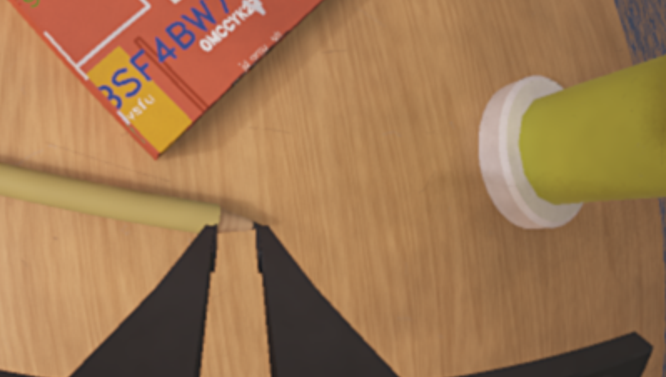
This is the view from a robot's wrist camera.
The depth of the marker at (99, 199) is 0.17 meters.
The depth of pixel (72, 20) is 0.16 meters.
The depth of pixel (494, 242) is 0.26 meters.
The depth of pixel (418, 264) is 0.24 meters.
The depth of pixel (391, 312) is 0.23 meters.
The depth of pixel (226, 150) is 0.20 meters.
